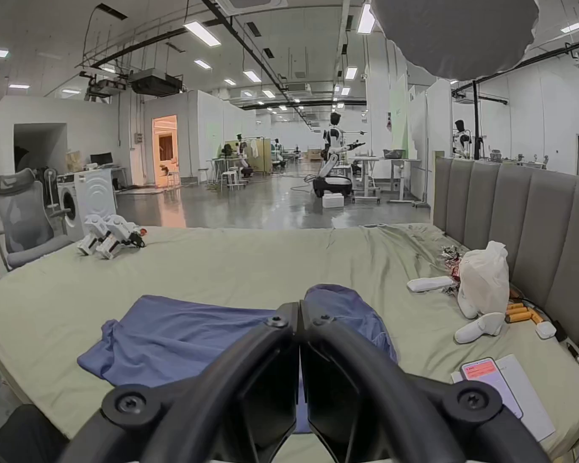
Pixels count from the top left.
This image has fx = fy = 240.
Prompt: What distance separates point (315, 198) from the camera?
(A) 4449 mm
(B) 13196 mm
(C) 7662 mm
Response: (A) 4449 mm

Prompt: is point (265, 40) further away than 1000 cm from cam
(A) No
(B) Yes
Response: (A) No

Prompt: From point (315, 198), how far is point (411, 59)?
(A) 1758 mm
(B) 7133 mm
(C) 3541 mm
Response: (C) 3541 mm

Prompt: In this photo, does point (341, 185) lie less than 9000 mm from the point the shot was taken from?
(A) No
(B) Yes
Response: (B) Yes

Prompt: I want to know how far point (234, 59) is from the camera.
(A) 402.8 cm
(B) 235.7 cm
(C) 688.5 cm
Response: (C) 688.5 cm

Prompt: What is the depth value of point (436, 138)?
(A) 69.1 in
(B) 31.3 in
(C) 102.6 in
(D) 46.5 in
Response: (C) 102.6 in

